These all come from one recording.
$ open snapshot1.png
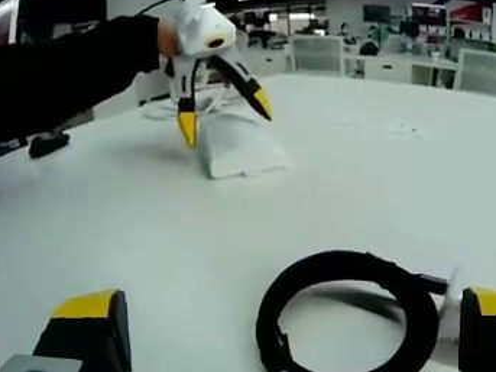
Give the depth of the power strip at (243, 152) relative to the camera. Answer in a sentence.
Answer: Along the camera's viewing axis, the power strip at (243, 152) is 15.4 inches out.
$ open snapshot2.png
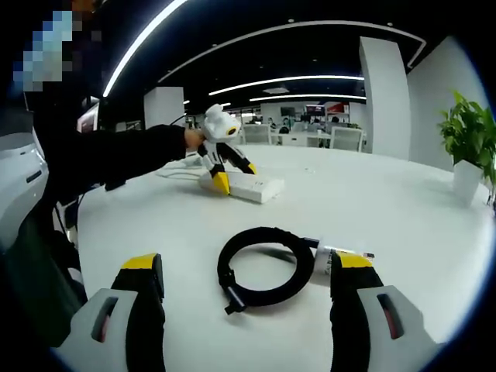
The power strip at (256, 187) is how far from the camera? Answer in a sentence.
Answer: The z-distance from the camera to the power strip at (256, 187) is 12.7 inches.
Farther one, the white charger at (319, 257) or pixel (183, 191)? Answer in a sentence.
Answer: Between the white charger at (319, 257) and pixel (183, 191), the object deeper in the scene is pixel (183, 191).
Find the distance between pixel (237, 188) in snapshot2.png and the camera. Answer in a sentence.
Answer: Judging by eye, pixel (237, 188) in snapshot2.png is 13.4 inches from the camera.
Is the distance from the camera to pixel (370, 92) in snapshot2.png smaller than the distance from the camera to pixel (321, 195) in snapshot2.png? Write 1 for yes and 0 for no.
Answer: 0
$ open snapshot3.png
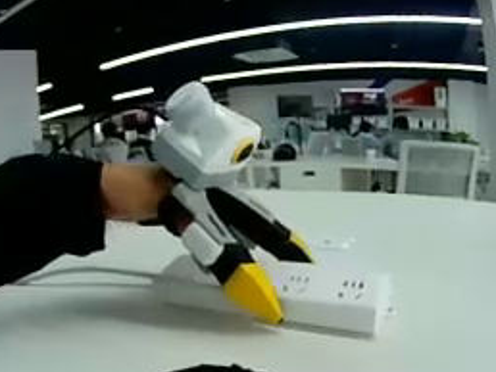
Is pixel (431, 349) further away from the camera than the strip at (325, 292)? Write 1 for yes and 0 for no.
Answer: 0
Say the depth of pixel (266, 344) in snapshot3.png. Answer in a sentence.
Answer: Looking through the camera, pixel (266, 344) in snapshot3.png is about 10.8 inches away.
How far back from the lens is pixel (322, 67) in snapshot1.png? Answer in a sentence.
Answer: Pixel (322, 67) in snapshot1.png lies at roughly 100.1 inches from the camera.
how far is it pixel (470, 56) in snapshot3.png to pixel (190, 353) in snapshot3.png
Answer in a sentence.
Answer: The distance separating pixel (470, 56) in snapshot3.png and pixel (190, 353) in snapshot3.png is roughly 242.5 inches.
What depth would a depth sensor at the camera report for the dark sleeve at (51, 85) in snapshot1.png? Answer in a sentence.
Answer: From where the picture was taken, the dark sleeve at (51, 85) in snapshot1.png is about 13.1 inches away.
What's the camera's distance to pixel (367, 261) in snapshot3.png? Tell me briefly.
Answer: Pixel (367, 261) in snapshot3.png sits 18.2 inches from the camera.
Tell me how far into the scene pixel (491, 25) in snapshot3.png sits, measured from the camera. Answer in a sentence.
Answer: The distance from the camera to pixel (491, 25) in snapshot3.png is 111.0 inches.
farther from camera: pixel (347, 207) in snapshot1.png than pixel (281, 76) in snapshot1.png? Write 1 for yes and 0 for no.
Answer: 0
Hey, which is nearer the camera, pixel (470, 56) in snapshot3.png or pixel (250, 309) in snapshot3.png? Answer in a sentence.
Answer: Of pixel (470, 56) in snapshot3.png and pixel (250, 309) in snapshot3.png, the shallower in depth is pixel (250, 309) in snapshot3.png.
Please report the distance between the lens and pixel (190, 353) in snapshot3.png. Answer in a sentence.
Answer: The image puts pixel (190, 353) in snapshot3.png at a depth of 10.4 inches.
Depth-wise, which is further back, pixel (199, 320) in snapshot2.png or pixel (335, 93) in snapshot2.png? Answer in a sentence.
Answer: From the camera's viewpoint, the farther of pixel (199, 320) in snapshot2.png and pixel (335, 93) in snapshot2.png is pixel (335, 93) in snapshot2.png.
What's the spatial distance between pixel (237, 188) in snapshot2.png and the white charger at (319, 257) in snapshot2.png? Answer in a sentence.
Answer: As the crow flies, pixel (237, 188) in snapshot2.png to the white charger at (319, 257) in snapshot2.png is 9.2 inches.
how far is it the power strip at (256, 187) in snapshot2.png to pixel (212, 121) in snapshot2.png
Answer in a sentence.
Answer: The distance separating the power strip at (256, 187) in snapshot2.png and pixel (212, 121) in snapshot2.png is roughly 7.1 inches.
